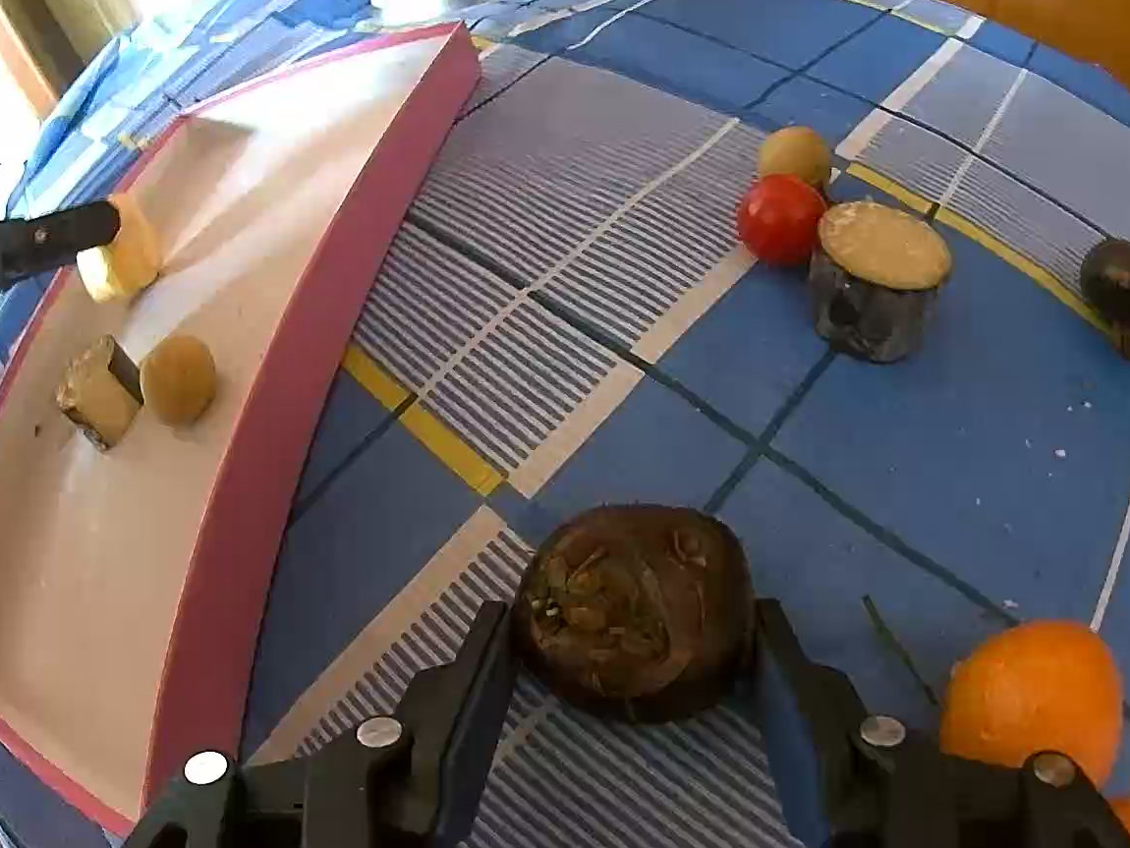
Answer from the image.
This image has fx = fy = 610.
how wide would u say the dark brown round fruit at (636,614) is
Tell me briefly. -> It's about 4 centimeters across.
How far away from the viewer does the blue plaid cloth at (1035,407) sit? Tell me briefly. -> I'd say 14 centimeters.
